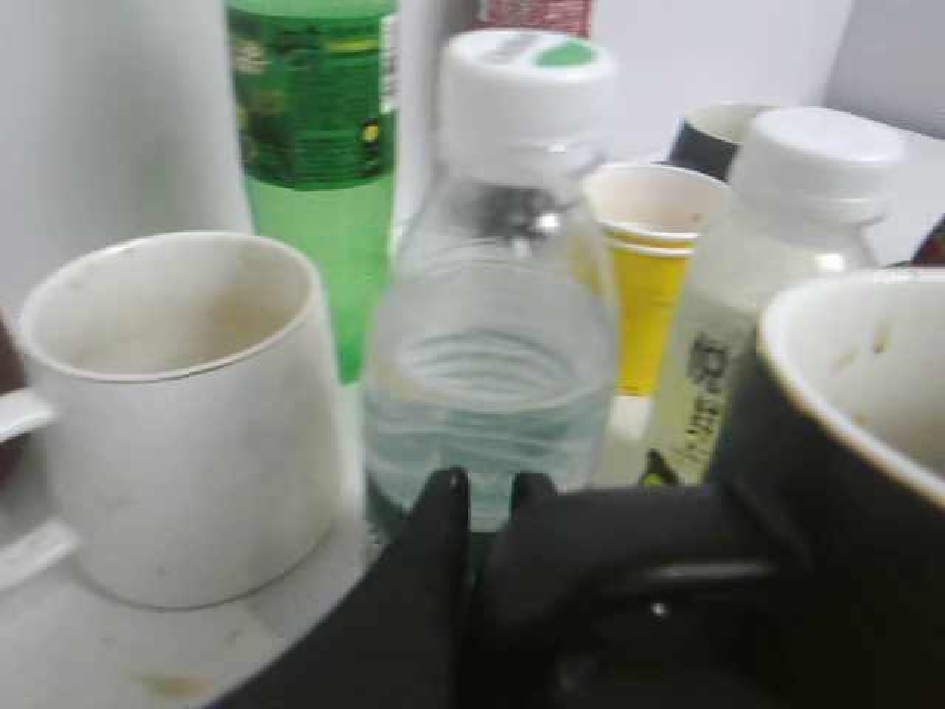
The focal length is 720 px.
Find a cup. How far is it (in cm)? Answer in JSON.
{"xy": [179, 405], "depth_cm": 18.6}
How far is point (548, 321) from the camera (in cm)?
14.6
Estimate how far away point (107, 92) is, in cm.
31.9
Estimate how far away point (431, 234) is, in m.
0.147
